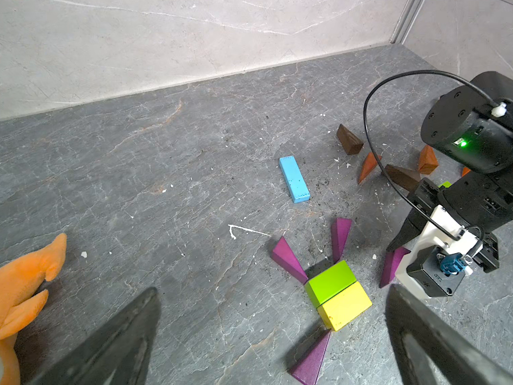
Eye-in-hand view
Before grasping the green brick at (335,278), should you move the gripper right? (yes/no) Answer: Yes.
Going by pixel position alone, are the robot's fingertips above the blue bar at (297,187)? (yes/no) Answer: No.
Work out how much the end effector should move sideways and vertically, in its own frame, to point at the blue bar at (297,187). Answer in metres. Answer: Right by 0.043 metres, down by 0.108 metres.
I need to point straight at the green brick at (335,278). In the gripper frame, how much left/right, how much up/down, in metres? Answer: Right by 0.083 metres, down by 0.162 metres.
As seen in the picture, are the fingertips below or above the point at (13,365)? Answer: Above.
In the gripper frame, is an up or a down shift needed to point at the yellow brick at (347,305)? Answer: Down.
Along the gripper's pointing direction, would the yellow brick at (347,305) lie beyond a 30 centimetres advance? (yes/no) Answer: No.
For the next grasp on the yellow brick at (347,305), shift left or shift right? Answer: Right.
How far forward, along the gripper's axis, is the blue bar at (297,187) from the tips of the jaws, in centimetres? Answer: 27.6 centimetres.
